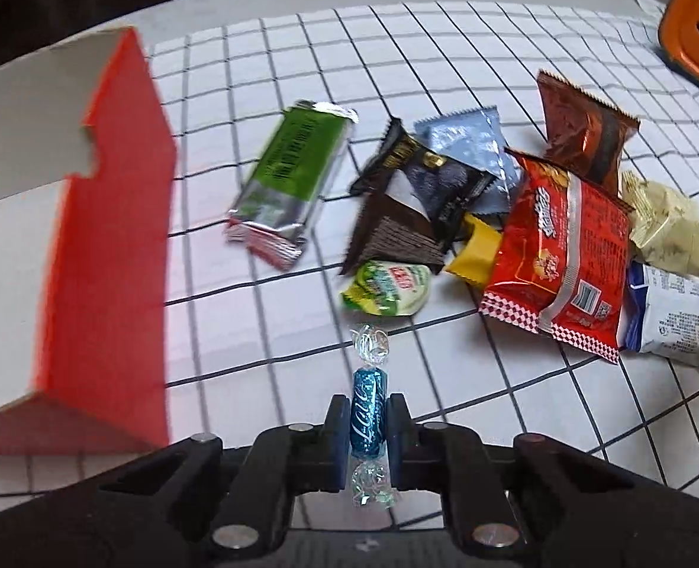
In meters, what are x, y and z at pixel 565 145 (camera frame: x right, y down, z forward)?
(0.137, -0.090, 0.250)

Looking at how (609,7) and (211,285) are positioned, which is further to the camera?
(609,7)

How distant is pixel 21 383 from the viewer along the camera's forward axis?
0.677 ft

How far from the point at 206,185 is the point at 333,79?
0.464ft

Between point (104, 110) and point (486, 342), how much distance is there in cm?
22.1

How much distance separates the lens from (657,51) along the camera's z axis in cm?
41.0

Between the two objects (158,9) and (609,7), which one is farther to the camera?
(609,7)

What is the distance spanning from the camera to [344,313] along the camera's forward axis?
0.233 metres

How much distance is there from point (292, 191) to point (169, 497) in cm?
20.3

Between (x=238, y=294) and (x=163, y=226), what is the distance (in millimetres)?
66

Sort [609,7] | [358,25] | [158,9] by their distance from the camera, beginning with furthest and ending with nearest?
[609,7]
[158,9]
[358,25]

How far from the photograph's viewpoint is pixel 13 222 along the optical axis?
0.264 meters

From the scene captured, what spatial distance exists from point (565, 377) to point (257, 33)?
393 mm

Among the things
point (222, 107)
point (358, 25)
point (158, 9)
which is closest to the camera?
point (222, 107)

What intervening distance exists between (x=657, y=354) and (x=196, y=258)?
28.2cm

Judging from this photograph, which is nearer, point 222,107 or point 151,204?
point 151,204

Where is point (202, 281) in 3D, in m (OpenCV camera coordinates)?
(-0.083, -0.002, 0.242)

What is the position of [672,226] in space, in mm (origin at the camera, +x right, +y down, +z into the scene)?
(200, -38, 221)

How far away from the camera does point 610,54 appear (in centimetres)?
39.2

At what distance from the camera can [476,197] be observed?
24.5 centimetres

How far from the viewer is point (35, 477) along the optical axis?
0.181 metres

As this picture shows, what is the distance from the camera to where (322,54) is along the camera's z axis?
0.354 meters

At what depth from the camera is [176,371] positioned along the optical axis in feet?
0.710
